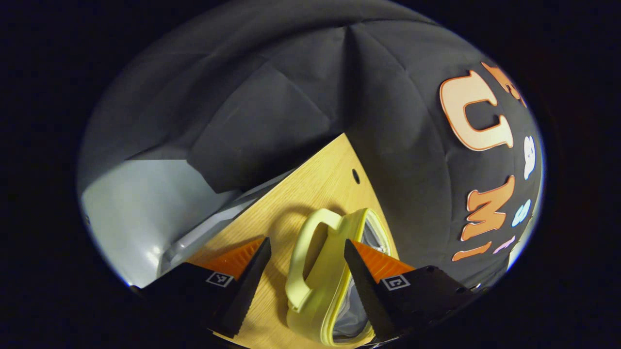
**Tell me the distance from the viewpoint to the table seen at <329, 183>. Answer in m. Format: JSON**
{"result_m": 0.337}

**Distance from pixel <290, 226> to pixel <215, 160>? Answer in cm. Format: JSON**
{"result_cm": 63.5}

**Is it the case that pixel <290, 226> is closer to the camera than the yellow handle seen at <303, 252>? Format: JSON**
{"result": false}

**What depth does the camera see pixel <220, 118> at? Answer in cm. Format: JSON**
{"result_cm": 50.2}

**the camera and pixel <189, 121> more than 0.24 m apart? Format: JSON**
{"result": true}

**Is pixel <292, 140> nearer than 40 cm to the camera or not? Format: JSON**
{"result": false}

